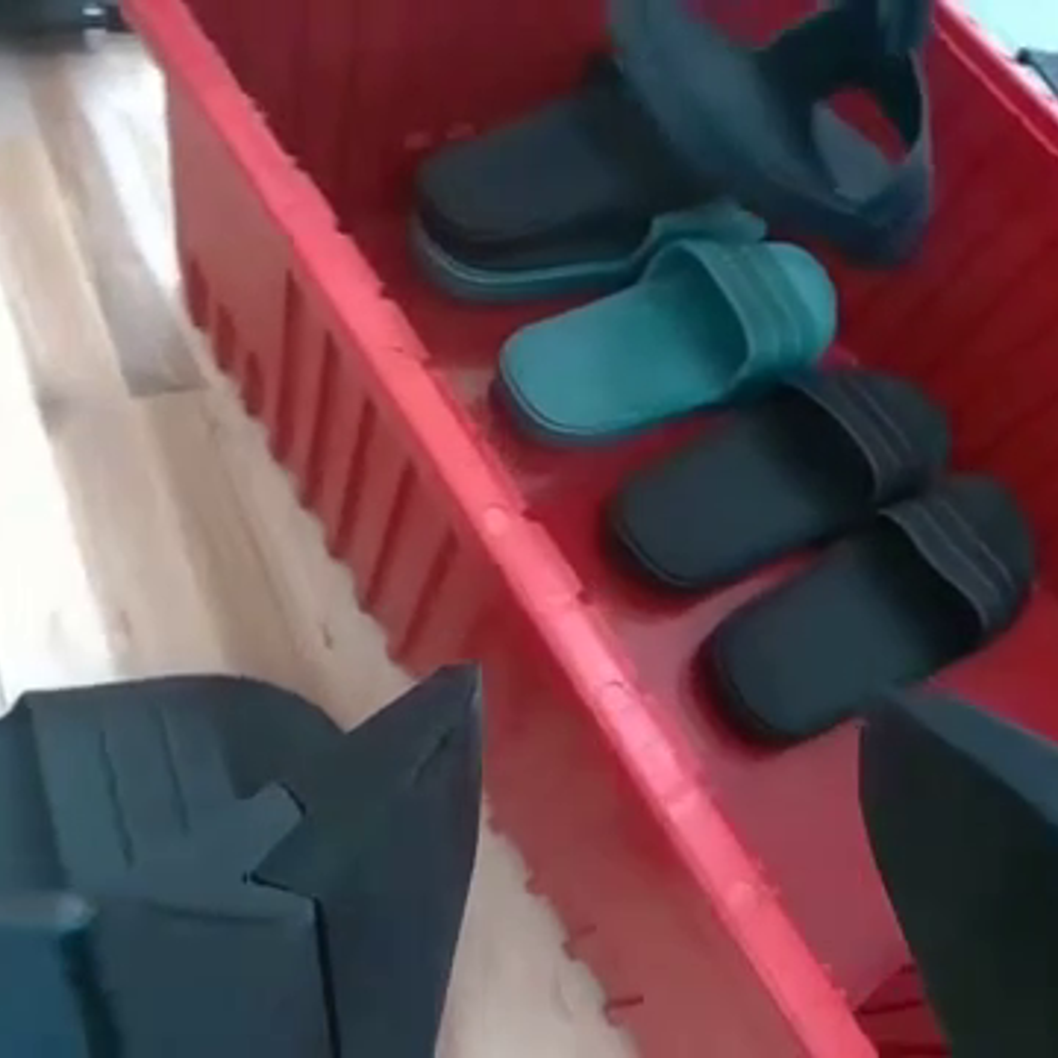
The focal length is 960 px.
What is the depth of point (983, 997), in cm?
7.8
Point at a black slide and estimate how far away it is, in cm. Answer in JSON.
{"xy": [833, 451], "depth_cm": 55.9}
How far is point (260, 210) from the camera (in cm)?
32.6
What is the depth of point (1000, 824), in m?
0.074
